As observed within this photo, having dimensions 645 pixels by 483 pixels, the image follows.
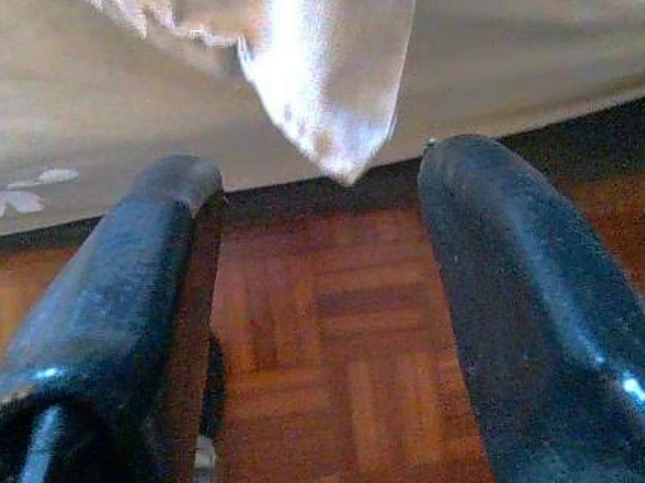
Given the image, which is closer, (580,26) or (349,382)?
(580,26)

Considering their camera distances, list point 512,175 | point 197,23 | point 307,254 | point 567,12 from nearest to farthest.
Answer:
point 512,175 → point 197,23 → point 567,12 → point 307,254

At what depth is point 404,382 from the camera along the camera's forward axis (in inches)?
27.69

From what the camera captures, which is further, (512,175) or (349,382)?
(349,382)

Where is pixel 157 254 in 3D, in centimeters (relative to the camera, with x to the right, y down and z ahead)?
(-1.8, 0.1, 6.6)

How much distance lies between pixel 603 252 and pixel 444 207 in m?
0.03

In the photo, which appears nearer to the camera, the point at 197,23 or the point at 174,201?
the point at 174,201

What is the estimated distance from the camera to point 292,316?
703mm

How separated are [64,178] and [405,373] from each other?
493mm

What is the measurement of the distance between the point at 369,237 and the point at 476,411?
62.2cm

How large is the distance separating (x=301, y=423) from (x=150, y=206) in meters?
0.67

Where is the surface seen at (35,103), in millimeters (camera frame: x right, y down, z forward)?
(-118, -57, 246)

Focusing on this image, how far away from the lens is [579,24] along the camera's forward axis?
0.27 m

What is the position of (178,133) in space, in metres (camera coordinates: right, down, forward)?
(-0.066, -0.050, 0.276)

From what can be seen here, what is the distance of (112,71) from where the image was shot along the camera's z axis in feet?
0.79

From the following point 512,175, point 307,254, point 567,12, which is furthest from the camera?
point 307,254

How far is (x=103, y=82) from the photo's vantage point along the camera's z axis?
243 mm

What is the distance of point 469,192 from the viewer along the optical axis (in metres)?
0.08

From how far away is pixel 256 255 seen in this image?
0.70m

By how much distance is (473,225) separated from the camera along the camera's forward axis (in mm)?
79

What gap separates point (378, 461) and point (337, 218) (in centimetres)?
28.3

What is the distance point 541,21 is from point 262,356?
0.53 meters

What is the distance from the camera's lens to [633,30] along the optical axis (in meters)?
0.28
